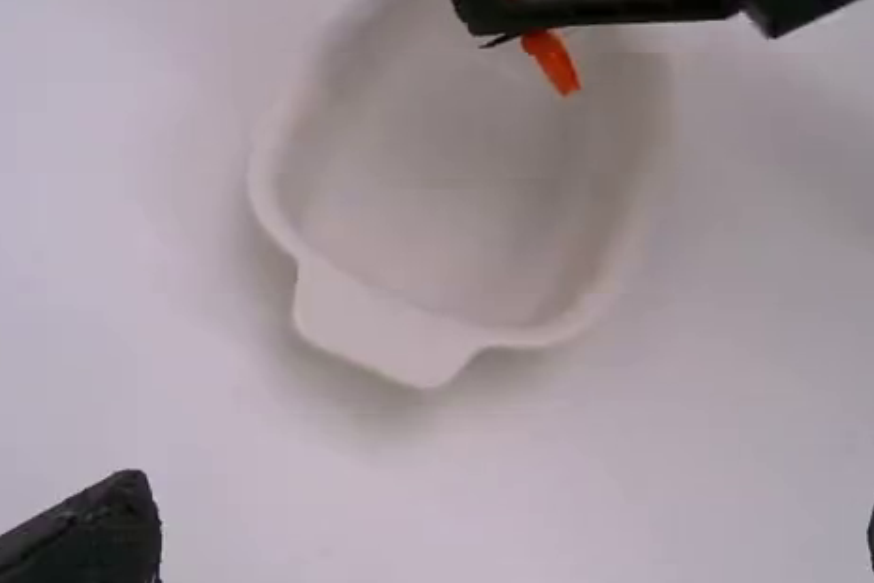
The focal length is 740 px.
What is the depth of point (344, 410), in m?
0.26
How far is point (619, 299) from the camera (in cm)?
31.1
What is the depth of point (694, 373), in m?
0.30
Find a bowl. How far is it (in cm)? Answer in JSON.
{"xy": [452, 215], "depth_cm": 30.8}
